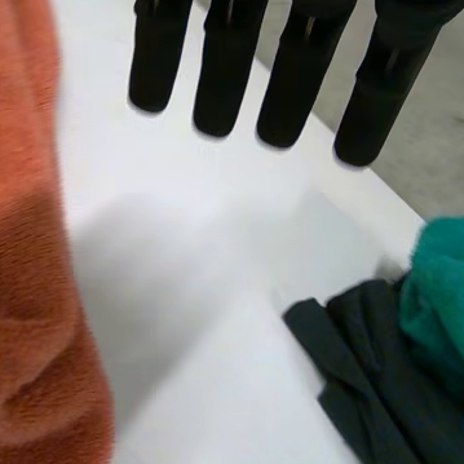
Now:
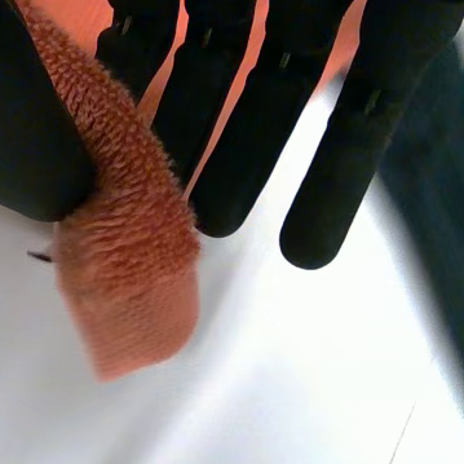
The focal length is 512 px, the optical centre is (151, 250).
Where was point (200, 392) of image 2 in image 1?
out of view
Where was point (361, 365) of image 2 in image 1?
out of view
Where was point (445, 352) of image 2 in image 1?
out of view
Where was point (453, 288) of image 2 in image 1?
out of view
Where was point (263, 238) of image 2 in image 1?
out of view
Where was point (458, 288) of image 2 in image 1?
out of view
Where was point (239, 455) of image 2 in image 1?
out of view
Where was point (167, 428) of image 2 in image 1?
out of view
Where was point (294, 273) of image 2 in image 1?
out of view
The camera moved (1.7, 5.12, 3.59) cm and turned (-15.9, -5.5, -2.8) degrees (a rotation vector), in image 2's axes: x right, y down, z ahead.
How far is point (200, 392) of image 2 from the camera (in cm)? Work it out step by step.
Same point in image 1: out of view, so can't triangulate
Estimated depth ≈ 20.4 cm
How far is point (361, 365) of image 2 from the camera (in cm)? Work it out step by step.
Same point in image 1: out of view, so can't triangulate
Estimated depth ≈ 23.9 cm
